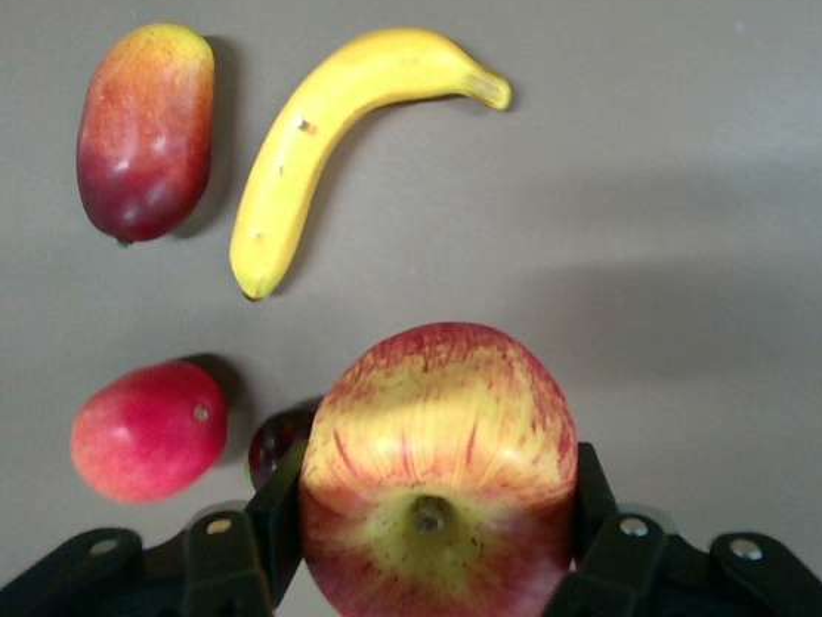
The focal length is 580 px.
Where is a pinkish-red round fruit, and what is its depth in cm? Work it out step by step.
Position in the image: (150, 428)
Endpoints: (117, 379), (186, 488)
Apparent size = √((186 − 117)² + (488 − 379)²) = 129 px
Real size ≈ 7.1 cm
Depth = focal length × real size ÷ apparent size = 580 × 7.1 ÷ 129 = 31.9 cm
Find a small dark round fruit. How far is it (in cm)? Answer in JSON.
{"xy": [271, 441], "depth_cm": 31.6}
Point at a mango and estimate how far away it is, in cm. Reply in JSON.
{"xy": [144, 129], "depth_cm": 29.4}
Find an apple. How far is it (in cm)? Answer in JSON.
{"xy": [436, 462], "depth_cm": 11.8}
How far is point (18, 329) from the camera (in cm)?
36.6
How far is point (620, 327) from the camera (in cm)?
34.3
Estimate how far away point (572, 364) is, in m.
0.348
